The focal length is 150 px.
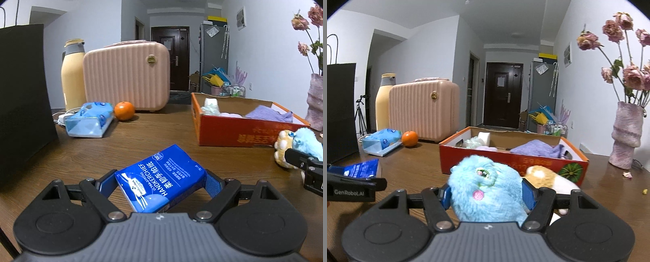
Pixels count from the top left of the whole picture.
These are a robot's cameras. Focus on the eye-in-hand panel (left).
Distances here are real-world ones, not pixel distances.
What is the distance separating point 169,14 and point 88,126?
4.919 meters

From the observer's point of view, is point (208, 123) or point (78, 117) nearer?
point (208, 123)

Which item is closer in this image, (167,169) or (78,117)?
(167,169)

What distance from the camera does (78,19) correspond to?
6.810 feet

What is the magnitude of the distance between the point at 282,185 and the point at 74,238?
11.55 inches

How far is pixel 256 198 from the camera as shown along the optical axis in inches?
2.67

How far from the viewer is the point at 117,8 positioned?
196.1 cm

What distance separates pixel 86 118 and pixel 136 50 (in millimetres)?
262

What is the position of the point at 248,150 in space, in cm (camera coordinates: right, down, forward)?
(19.7, 3.5, 29.7)

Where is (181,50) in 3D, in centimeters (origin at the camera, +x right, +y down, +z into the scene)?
(64.5, -260.3, 414.7)

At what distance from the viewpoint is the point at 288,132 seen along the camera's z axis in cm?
24.6

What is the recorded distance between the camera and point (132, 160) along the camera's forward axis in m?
0.278

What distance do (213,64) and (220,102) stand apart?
104.38 inches

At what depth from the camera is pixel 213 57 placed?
101.94 inches

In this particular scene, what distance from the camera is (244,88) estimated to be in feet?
5.902

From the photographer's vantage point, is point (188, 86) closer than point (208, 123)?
No

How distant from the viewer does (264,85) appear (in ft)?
4.144
